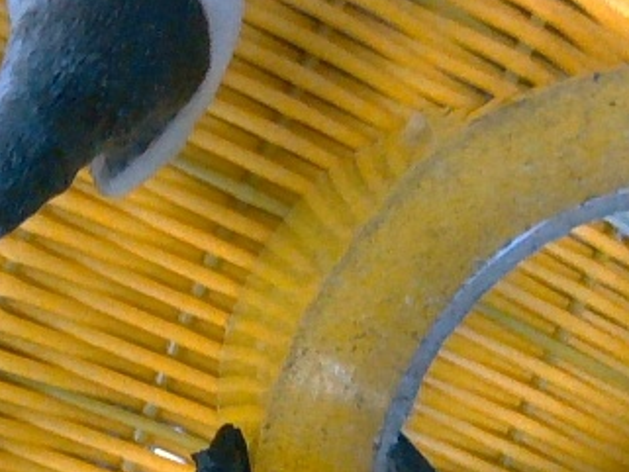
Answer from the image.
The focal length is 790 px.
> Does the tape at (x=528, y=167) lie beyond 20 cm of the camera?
no
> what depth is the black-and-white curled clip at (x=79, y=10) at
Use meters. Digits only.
0.090
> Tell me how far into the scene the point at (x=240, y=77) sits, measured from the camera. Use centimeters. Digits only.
13.4
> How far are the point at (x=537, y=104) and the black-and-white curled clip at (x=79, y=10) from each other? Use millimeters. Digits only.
54
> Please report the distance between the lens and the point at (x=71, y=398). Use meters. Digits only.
0.128
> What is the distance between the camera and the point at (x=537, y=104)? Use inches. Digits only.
3.7
